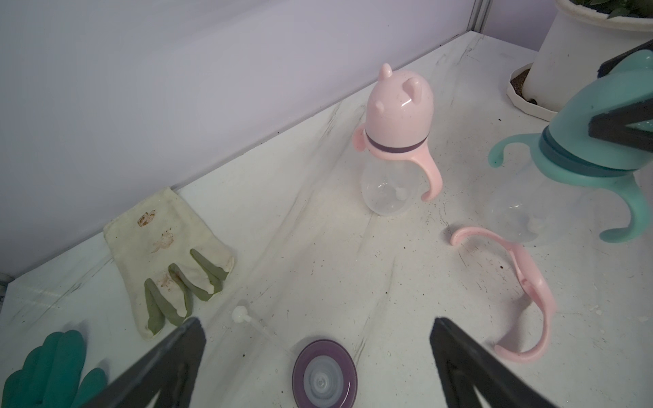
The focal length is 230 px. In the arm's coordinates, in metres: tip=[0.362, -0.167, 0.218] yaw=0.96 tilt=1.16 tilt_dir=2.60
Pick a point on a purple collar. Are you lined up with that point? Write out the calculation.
Purple collar: at (324, 374)
Spot straight below the gripper: (351, 371)
Gap right in the image ≈ -0.026 m
Gap up in the image ≈ -0.003 m
Image right, in the arm's axes = (cos(yaw), sin(yaw)) = (cos(0.96), sin(0.96)) = (0.574, 0.819)
Image up, in the arm's axes = (-sin(yaw), cos(yaw)) = (-0.819, 0.574)
Move = gap right × image right + gap up × image up = -0.026 × (0.574, 0.819) + (-0.003) × (-0.819, 0.574) = (-0.012, -0.023) m
Goal = tip + move = (0.362, -0.167) + (-0.012, -0.023) = (0.350, -0.190) m
Distance to move = √((-0.012)² + (-0.023)²) = 0.026 m
Lined up (within 0.02 m)? 0.026 ≥ 0.02, so no
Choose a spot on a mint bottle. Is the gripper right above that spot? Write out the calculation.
Mint bottle: at (572, 140)
Spot straight below the gripper: (351, 371)
Gap right in the image ≈ 0.203 m
Gap up in the image ≈ 0.134 m
Image right, in the arm's axes = (cos(yaw), sin(yaw)) = (cos(0.96), sin(0.96)) = (0.574, 0.819)
Image up, in the arm's axes = (-sin(yaw), cos(yaw)) = (-0.819, 0.574)
Move = gap right × image right + gap up × image up = 0.203 × (0.574, 0.819) + 0.134 × (-0.819, 0.574) = (0.007, 0.243) m
Goal = tip + move = (0.362, -0.167) + (0.007, 0.243) = (0.369, 0.076) m
Distance to move = √(0.007² + 0.243²) = 0.243 m
Lined up (within 0.02 m)? 0.243 ≥ 0.02, so no
